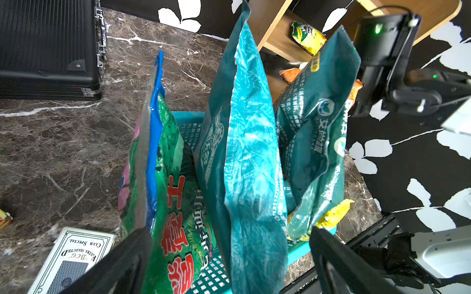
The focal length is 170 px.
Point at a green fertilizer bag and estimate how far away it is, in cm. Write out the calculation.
Position in the image: (311, 109)
Opposite edges: (298, 240), (321, 47)
Span in pixels = √((321 − 298)² + (240 − 47)²) = 194 px
True span ≈ 20.5 cm
Depth = focal length × true span ÷ span in pixels = 170 × 20.5 ÷ 194 = 18.0 cm
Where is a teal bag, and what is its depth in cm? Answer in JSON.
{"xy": [238, 163], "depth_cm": 11.5}
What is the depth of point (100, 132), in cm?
30.7
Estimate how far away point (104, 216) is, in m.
0.262
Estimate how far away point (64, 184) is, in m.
0.256
